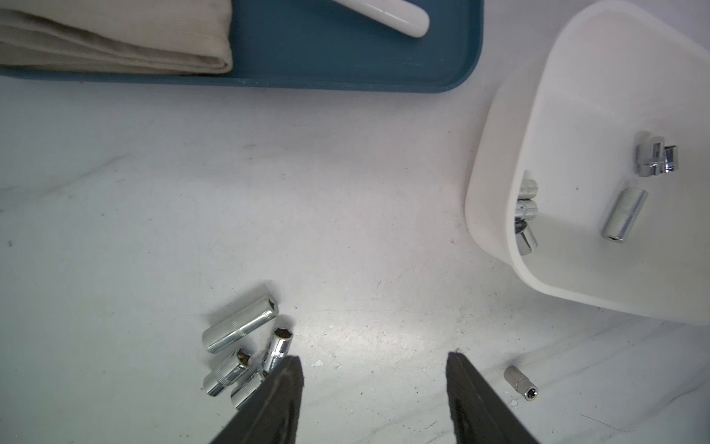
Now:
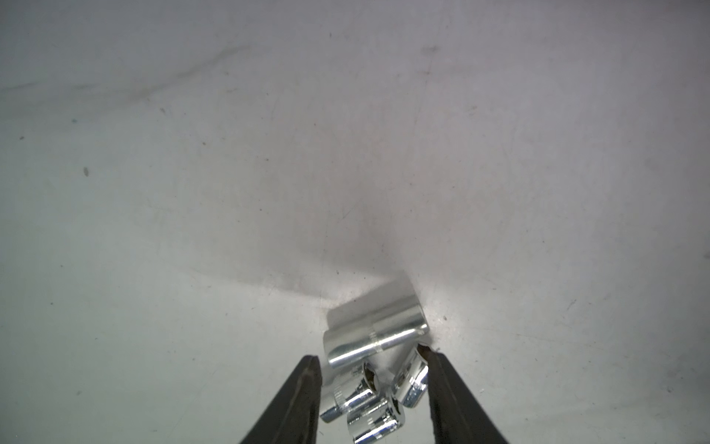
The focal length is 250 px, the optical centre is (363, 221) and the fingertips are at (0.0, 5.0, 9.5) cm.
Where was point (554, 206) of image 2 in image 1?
[349, 224]
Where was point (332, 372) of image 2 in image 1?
[218, 361]
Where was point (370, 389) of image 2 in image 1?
[242, 365]
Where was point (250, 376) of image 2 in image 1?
[153, 377]
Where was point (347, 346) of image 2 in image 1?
[220, 336]
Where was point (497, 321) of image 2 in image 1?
[332, 303]
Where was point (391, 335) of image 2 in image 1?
[249, 322]
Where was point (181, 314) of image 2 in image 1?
[91, 337]
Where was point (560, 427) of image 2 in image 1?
[399, 373]
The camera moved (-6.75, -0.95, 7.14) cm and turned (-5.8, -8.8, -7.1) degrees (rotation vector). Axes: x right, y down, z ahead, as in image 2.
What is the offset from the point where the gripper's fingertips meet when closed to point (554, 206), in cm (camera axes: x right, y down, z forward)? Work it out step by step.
Same point in image 1: (349, 224)
Lens distortion: small
Corrected for the turn = (349, 224) rotated by (5.8, 8.8, 7.1) degrees = (389, 199)
Shift in x = 389 - 554 = -165 px
Pixels from centre = 389 - 363 = 26 px
Depth = (focal length * move right - pixels from centre * move ahead) / shift = (250 * (-6.75) - 26 * 7.14) / (-165) = (-1687.5 - 185.64) / (-165) = -1873.14 / (-165) = 11.4 cm
Right of the camera = (x - centre x) * depth / focal length = (554 - 363) * 11.4 / 250 = 8.7 cm
Down from the camera = (y - centre y) * depth / focal length = (206 - 221) * 11.4 / 250 = -0.7 cm
From the fingertips = (right, down, depth) - fingertips = (8.7, -0.7, 11.4) - (0.0, 5.0, 9.5) = (8.7, -5.7, 1.9) cm
Between the fingers? no
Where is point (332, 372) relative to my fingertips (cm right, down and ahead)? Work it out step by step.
Same point in image 1: (218, 361)
Lens distortion: small
Corrected for the turn = (218, 361) rotated by (5.8, 8.8, 7.1) degrees = (258, 306)
Shift in x = 258 - 332 = -74 px
Pixels from centre = 258 - 363 = -105 px
Depth = (focal length * move right - pixels from centre * move ahead) / shift = (250 * (-6.75) - (-105) * 7.14) / (-74) = (-1687.5 - (-749.7)) / (-74) = -937.8 / (-74) = 12.7 cm
Right of the camera ≈ -1.6 cm
Down from the camera ≈ 7.2 cm
From the fingertips = (right, down, depth) - fingertips = (-1.6, 7.2, 12.7) - (0.0, 5.0, 9.5) = (-1.6, 2.2, 3.2) cm
Between the fingers? no
